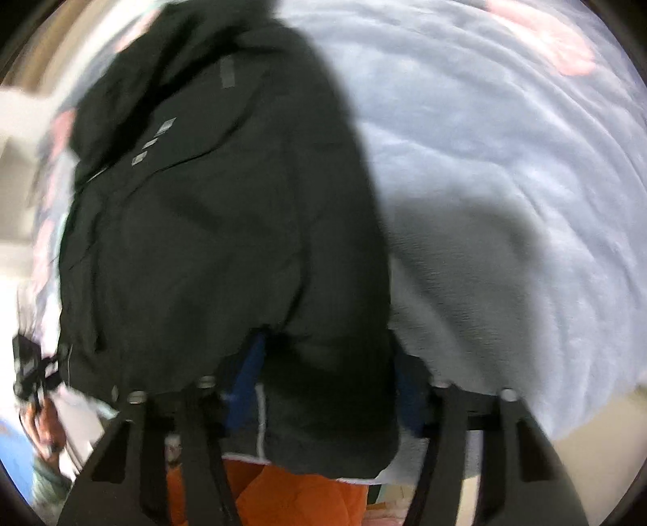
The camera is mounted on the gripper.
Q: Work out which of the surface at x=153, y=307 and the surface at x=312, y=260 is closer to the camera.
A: the surface at x=312, y=260
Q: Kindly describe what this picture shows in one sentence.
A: A black garment lies on a pale blue-grey blanket with pink patches, with black gripper jaws at its lower edge, an orange item beneath them, and a hand beside a black device at the left.
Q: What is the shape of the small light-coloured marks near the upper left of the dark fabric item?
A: Small slanted rectangles
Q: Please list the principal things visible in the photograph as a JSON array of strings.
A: ["black garment", "pale blue-grey blanket with pink patches", "black gripper jaws", "orange fabric-like item", "hand", "black device near the hand"]
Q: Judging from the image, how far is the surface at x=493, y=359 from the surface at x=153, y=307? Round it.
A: 21 centimetres
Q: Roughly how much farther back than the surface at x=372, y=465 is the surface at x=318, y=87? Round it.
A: 5 centimetres
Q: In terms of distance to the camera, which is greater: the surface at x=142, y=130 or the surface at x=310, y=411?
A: the surface at x=142, y=130
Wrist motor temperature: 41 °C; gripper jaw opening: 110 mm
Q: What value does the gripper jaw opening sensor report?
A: 110 mm
